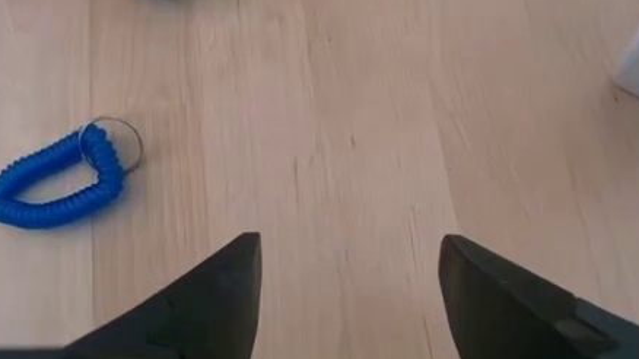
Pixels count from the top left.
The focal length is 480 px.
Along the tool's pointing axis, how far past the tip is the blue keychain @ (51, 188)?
8.0 centimetres
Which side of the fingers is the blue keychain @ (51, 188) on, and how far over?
left 11.3 centimetres
